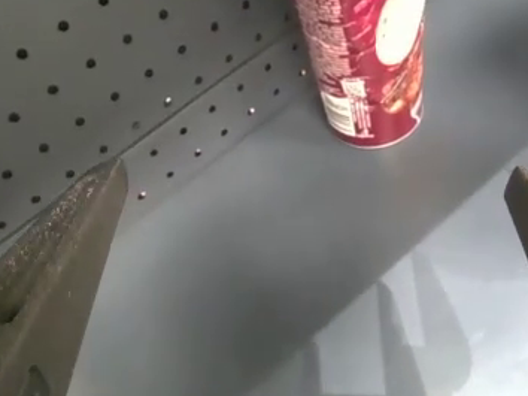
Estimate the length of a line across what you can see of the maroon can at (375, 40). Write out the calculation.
Physical size ≈ 6.6 cm
Edge pixels: (308, 40), (421, 40)
Size in the image = 421 - 308 = 113 px
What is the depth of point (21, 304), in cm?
8.2
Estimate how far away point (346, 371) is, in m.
0.261
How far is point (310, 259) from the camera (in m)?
0.301
